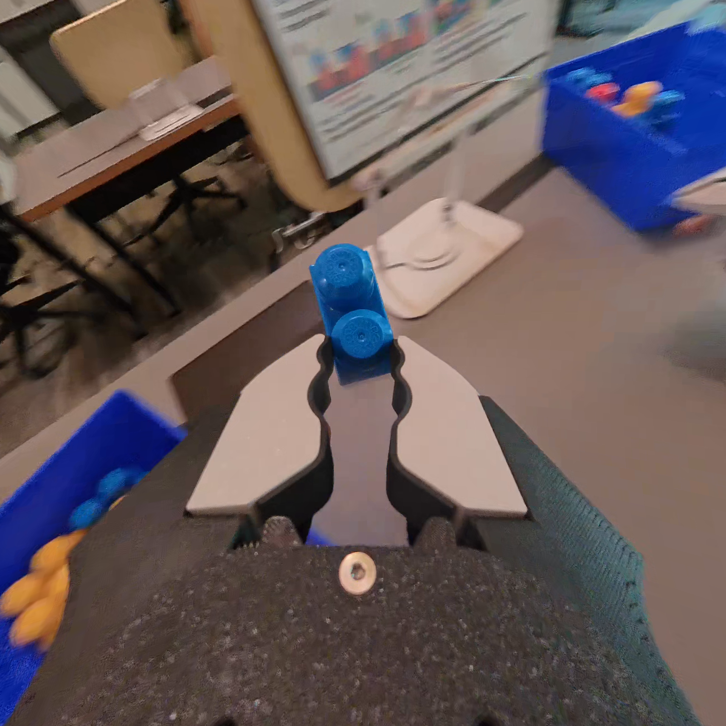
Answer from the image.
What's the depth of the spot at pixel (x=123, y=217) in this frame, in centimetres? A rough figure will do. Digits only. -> 241
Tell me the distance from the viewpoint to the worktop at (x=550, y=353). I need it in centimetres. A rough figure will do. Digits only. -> 34
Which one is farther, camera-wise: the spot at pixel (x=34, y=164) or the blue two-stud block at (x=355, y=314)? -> spot at pixel (x=34, y=164)
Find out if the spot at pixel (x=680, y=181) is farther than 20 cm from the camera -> yes
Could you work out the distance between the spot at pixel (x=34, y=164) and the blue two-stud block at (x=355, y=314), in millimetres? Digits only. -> 1964
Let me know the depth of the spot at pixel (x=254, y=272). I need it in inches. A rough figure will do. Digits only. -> 66
